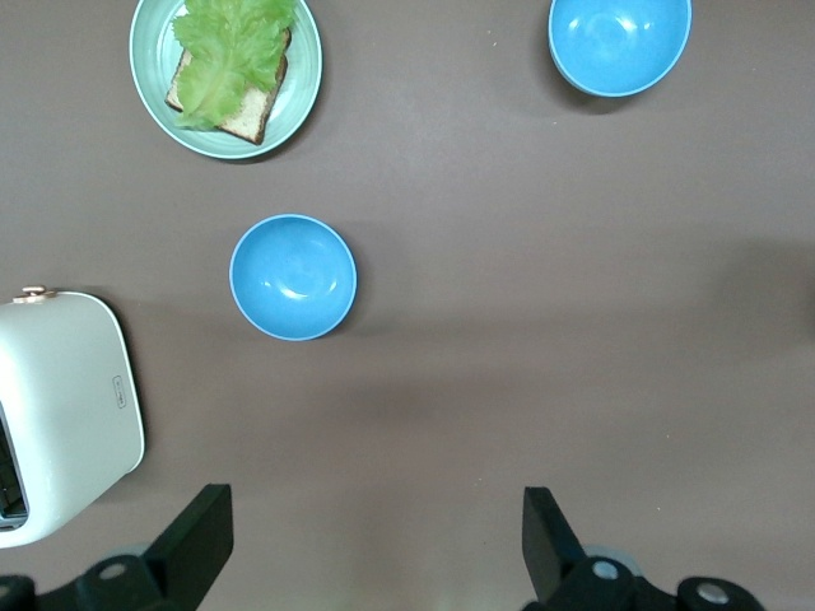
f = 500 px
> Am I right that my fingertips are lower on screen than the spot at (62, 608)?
No
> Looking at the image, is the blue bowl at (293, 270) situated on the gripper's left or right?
Left
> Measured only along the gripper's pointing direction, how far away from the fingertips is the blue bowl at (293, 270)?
40.5 cm
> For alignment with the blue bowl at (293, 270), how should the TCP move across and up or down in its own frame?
Left: 12.4 cm; up: 7.3 cm
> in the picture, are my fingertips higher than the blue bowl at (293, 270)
No
